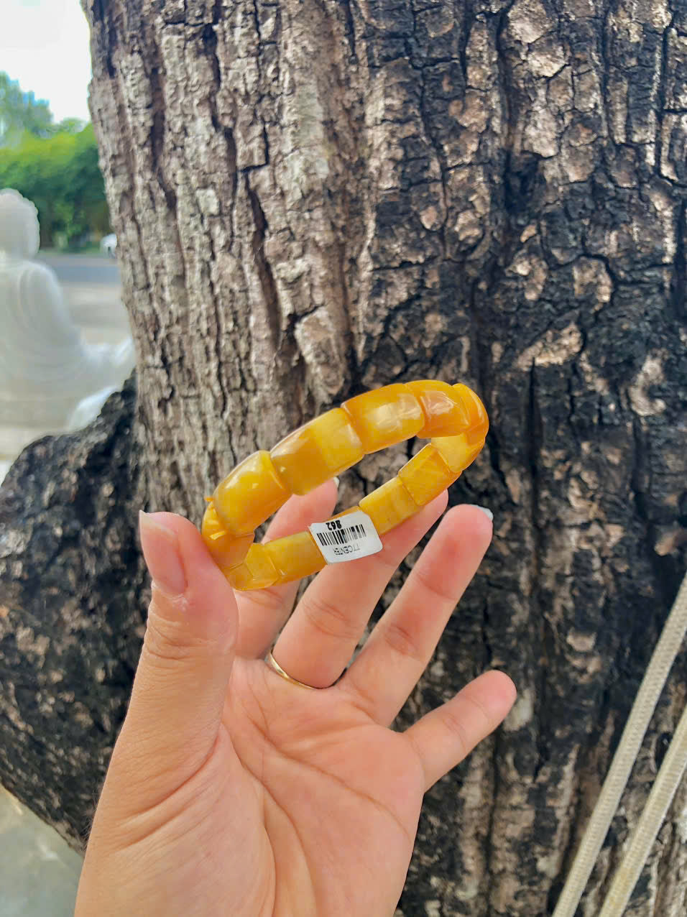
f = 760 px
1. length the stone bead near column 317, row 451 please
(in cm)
2.0 centimeters
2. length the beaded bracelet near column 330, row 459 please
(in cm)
7.3 centimeters
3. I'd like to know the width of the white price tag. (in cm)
1.6 centimeters
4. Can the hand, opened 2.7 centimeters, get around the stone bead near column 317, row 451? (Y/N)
Y
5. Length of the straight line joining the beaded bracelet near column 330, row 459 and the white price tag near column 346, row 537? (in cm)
3.1 centimeters
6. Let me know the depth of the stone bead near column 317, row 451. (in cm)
17.3 centimeters
